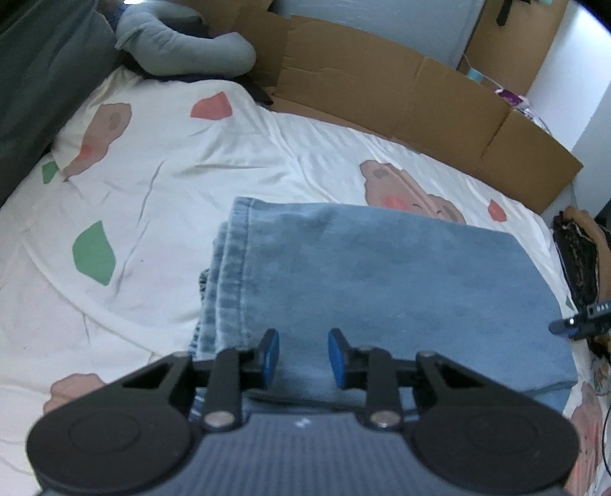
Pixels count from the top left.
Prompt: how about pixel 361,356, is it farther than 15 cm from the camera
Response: no

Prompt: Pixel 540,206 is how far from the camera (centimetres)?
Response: 49.5

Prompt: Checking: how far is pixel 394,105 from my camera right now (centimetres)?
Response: 51.8

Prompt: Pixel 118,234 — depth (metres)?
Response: 0.248

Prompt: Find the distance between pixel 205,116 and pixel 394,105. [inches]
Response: 15.4

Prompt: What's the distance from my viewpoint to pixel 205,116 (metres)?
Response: 0.367

